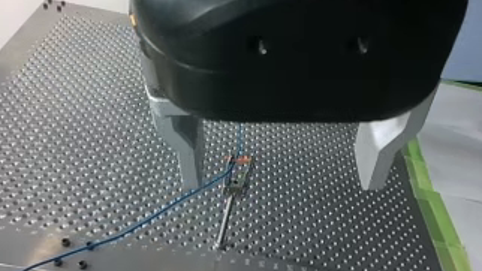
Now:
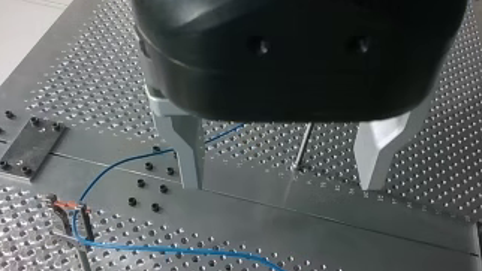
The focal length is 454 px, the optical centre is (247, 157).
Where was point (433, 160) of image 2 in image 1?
[348, 227]
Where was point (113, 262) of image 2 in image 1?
out of view
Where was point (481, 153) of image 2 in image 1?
[390, 215]
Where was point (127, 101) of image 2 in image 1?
[32, 190]
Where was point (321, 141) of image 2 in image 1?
[241, 216]
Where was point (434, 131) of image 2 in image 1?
[346, 197]
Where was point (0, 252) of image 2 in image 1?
out of view
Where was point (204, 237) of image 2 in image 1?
out of view
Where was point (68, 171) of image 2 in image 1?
out of view
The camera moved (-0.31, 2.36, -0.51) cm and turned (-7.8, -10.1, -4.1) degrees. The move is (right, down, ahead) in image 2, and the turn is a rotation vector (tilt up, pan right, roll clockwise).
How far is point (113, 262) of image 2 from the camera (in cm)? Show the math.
Same point in image 1: out of view, so can't triangulate
Depth ≈ 52.3 cm
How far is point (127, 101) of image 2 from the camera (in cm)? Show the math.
Same point in image 1: (32, 190)
Lens distortion: small
With the camera's turn undone = (32, 190) rotated by (7.8, 10.1, 4.1) degrees = (124, 116)
Parallax in y = 116 - 101 = 15 px
Pixels from centre = 116 - 157 = -41 px
Depth = (focal length * move down - pixels from centre * move ahead) / parallax = (454 * 2.36 - (-41) * (-0.51)) / 15 = (1071.44 - 20.91) / 15 = 1050.53 / 15 = 70.0 cm
